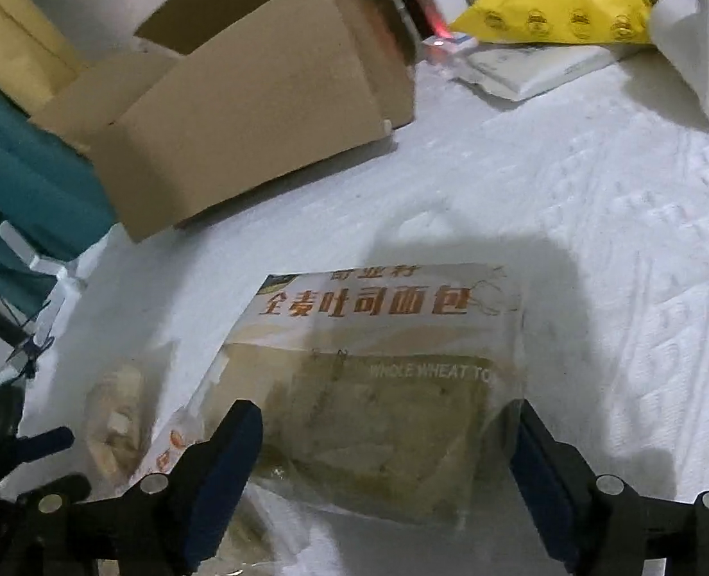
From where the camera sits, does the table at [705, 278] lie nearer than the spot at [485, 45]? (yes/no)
Yes

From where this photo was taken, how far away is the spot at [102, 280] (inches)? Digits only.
17.1

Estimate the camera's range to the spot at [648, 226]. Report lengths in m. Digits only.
0.124

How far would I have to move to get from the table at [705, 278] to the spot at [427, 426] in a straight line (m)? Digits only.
0.113

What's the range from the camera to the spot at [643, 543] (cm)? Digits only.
4.5

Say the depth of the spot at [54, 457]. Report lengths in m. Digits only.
0.262

